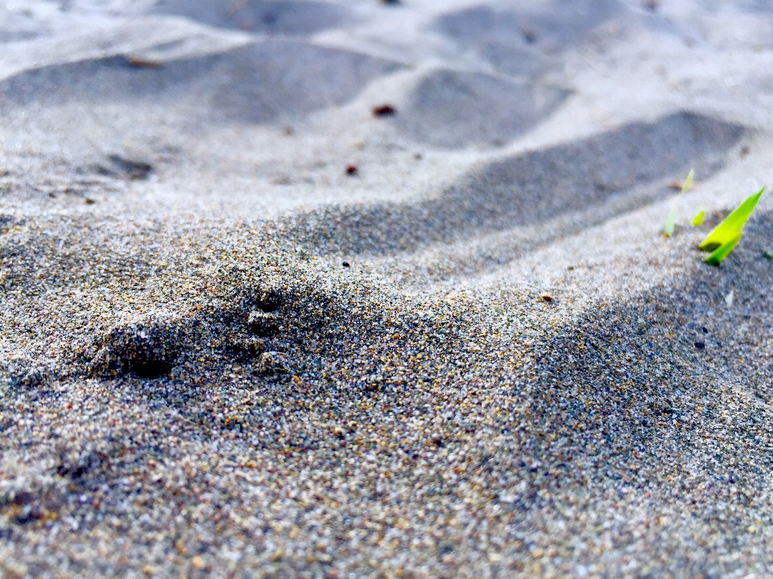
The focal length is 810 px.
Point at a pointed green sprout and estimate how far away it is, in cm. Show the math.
Location: (729, 231)
Edge pixels: (705, 261), (762, 187)
Size in the image = √((762 − 705)² + (261 − 187)²) = 93 px
Physical size ≈ 3.0 cm
Depth = focal length × physical size ÷ size in the image = 810 × 3.0 ÷ 93 = 26.1 cm
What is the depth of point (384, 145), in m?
0.337
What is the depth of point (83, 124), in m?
0.317
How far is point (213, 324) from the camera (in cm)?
22.4
